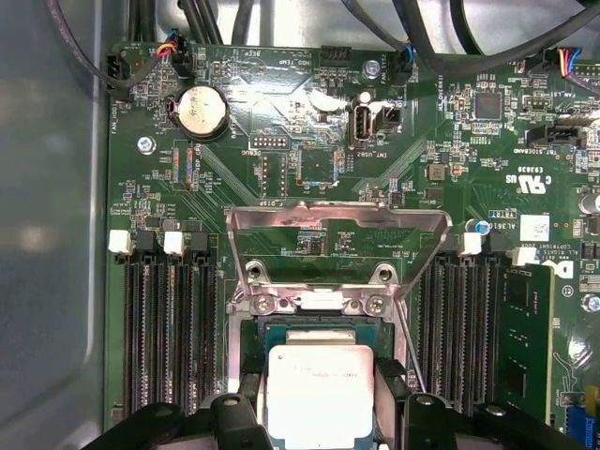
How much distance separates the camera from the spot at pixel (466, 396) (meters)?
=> 0.160 m
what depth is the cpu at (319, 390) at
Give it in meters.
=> 0.144 m
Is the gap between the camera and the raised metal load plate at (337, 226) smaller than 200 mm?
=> Yes
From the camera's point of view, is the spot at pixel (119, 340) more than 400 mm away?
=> No
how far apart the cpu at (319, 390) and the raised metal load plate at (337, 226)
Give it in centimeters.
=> 6.7 cm
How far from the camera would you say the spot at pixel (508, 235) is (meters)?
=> 0.163 m
